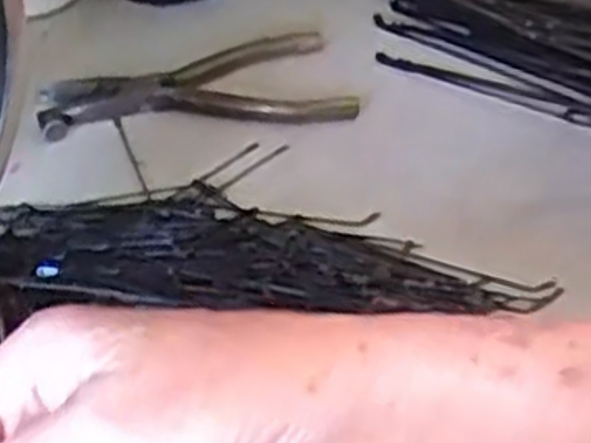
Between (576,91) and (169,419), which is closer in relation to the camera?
(169,419)

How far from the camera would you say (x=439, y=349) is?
0.884 feet

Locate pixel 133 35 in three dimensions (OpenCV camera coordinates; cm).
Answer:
(-9.6, -11.0, 61.7)

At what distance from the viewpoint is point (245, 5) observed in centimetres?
63.4

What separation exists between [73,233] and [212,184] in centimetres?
7.4

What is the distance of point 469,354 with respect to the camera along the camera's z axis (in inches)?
10.69

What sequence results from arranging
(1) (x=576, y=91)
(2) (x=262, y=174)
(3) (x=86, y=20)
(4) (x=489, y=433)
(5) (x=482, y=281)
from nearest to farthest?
(4) (x=489, y=433) → (5) (x=482, y=281) → (2) (x=262, y=174) → (1) (x=576, y=91) → (3) (x=86, y=20)

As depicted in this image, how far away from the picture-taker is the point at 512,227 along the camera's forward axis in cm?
46.9

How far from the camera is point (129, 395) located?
242mm

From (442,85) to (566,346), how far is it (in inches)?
11.35

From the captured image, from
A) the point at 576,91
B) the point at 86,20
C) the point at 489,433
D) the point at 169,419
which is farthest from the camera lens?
the point at 86,20

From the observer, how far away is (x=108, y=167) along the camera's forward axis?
0.492 metres

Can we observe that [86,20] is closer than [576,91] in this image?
No

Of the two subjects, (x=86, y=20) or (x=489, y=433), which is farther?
(x=86, y=20)

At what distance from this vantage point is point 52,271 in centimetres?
41.8

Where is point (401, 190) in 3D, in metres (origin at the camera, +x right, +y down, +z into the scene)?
(0.048, -0.014, 0.486)

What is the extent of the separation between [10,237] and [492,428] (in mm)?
247

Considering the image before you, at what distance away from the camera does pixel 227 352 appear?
0.255 m

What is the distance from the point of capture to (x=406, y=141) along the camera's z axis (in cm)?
51.8

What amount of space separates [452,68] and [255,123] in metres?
0.118

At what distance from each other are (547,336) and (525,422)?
0.024 meters

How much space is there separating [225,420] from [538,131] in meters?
0.318

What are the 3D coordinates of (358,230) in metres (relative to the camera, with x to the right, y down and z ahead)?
(0.027, 0.004, 0.454)
